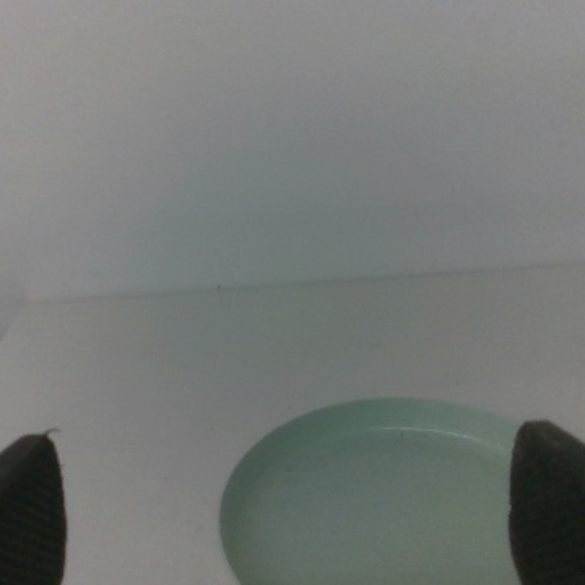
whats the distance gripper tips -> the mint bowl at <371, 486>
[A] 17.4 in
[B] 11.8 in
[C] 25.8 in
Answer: B
